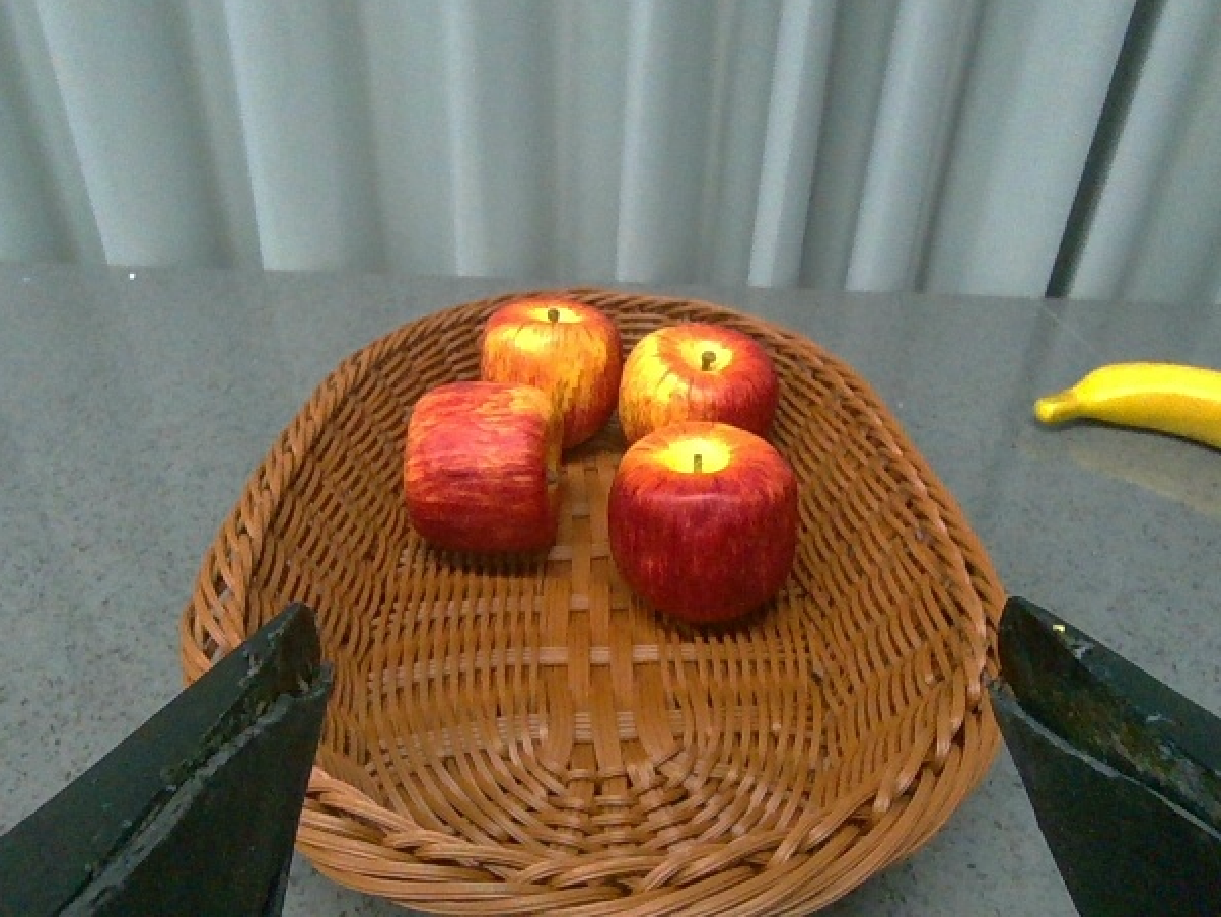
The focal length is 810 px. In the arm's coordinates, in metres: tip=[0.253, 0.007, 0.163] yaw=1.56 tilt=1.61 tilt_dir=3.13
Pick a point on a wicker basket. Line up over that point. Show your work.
Wicker basket: pixel (542, 749)
Spot straight below the gripper: below the picture
Gap right in the picture ≈ -0.015 m
Gap up in the picture ≈ 0.098 m
Picture right, in the arm's axes = (cos(yaw), sin(yaw)) = (cos(1.56), sin(1.56)) = (0.011, 1.000)
Picture up, in the arm's axes = (-sin(yaw), cos(yaw)) = (-1.000, 0.011)
Move = gap right × picture right + gap up × picture up = -0.015 × (0.011, 1.000) + 0.098 × (-1.000, 0.011) = (-0.098, -0.014) m
Target = tip + move = (0.253, 0.007) + (-0.098, -0.014) = (0.155, -0.007) m
Distance to move = √((-0.098)² + (-0.014)²) = 0.099 m
Lined up already (within 0.02 m)? 0.099 ≥ 0.02, so no
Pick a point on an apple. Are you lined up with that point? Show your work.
Apple: pixel (704, 522)
Spot straight below the gripper: below the picture
Gap right in the picture ≈ 0.036 m
Gap up in the picture ≈ 0.138 m
Picture right, in the arm's axes = (cos(yaw), sin(yaw)) = (cos(1.56), sin(1.56)) = (0.011, 1.000)
Picture up, in the arm's axes = (-sin(yaw), cos(yaw)) = (-1.000, 0.011)
Move = gap right × picture right + gap up × picture up = 0.036 × (0.011, 1.000) + 0.138 × (-1.000, 0.011) = (-0.138, 0.038) m
Target = tip + move = (0.253, 0.007) + (-0.138, 0.038) = (0.115, 0.045) m
Distance to move = √((-0.138)² + 0.038²) = 0.143 m
Lined up (within 0.02 m)? 0.143 ≥ 0.02, so no
